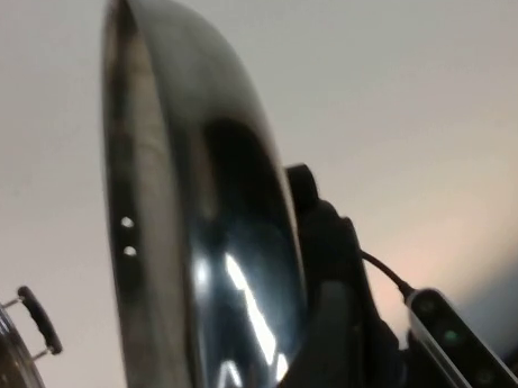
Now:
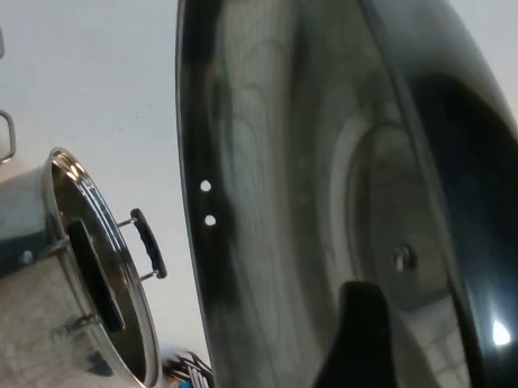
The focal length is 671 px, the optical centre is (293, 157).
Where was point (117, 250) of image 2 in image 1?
[4, 332]
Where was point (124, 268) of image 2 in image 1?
[13, 350]
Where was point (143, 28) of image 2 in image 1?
[8, 99]
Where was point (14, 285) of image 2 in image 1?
out of view
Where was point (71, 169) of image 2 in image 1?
out of view
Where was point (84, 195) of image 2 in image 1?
out of view
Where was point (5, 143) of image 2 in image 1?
out of view
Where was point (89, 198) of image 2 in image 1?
out of view
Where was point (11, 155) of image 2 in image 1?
out of view
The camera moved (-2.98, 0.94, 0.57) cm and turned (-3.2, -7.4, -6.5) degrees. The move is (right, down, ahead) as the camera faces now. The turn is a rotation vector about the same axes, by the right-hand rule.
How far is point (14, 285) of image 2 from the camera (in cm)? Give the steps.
In image 1: out of view, so can't triangulate
Estimated depth ≈ 50.6 cm
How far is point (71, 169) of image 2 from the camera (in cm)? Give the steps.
In image 1: out of view, so can't triangulate
Estimated depth ≈ 69.8 cm
